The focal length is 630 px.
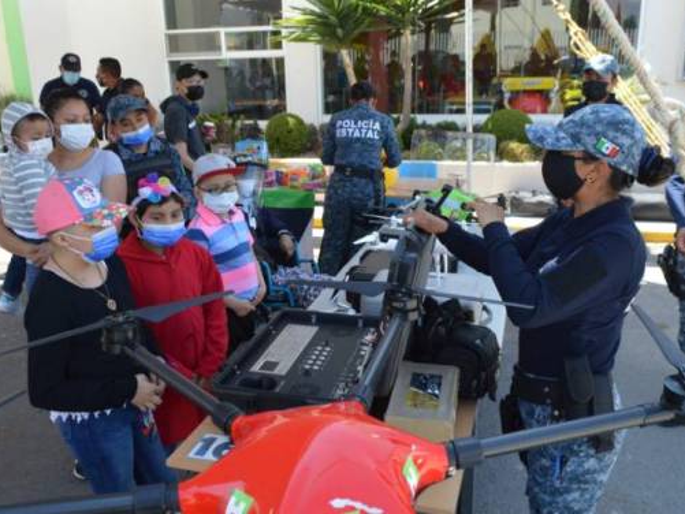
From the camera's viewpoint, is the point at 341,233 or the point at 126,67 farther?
the point at 126,67

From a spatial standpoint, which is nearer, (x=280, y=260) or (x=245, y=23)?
(x=280, y=260)

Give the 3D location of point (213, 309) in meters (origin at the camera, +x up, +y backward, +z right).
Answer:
(-0.24, -2.93, -0.60)

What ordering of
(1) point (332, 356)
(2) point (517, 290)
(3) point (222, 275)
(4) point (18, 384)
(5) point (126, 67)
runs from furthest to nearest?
(5) point (126, 67), (4) point (18, 384), (3) point (222, 275), (1) point (332, 356), (2) point (517, 290)

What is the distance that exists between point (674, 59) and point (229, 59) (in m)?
8.31

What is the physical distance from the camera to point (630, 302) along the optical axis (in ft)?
6.56

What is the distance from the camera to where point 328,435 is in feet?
3.62

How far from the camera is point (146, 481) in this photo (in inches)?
105

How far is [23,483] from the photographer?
3.53 meters

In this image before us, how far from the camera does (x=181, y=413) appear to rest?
9.35ft

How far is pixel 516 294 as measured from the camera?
1.94 metres

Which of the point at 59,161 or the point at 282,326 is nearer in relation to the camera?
the point at 282,326

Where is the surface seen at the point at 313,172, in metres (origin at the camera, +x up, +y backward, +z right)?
(1.23, -9.25, -0.42)

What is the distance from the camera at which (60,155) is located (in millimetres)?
3740

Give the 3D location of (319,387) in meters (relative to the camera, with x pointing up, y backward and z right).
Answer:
(-0.44, -2.15, -0.08)

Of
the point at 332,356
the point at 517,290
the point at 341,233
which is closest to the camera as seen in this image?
the point at 517,290

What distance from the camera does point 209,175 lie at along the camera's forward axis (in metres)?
3.49

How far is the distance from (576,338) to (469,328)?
0.52 m

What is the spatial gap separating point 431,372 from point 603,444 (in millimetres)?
652

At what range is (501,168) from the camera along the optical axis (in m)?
9.23

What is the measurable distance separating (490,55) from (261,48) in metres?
4.53

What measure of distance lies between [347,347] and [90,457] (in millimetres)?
1066

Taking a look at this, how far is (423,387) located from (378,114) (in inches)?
163
